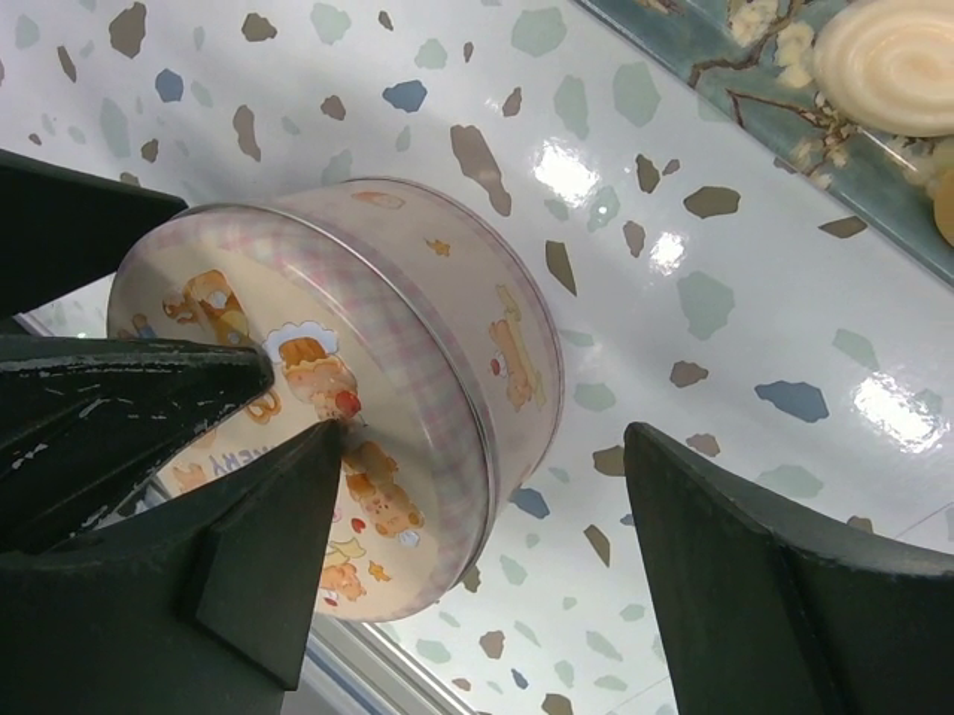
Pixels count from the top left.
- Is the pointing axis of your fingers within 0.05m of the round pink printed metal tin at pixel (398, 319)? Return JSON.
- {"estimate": true}
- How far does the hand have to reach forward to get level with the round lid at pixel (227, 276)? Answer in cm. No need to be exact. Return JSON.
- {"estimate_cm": 3}
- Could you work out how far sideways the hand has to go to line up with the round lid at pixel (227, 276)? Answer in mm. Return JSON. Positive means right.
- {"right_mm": -63}
